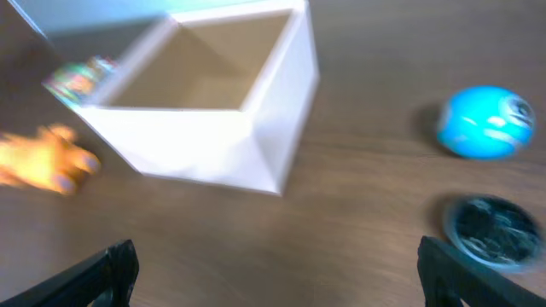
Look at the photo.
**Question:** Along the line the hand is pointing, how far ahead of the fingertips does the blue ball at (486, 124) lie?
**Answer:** 12.7 centimeters along the approach axis.

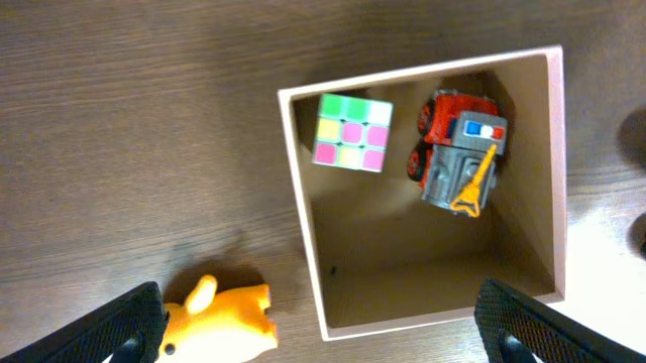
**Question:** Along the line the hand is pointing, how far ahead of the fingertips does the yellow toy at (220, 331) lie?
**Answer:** 13.4 centimeters along the approach axis.

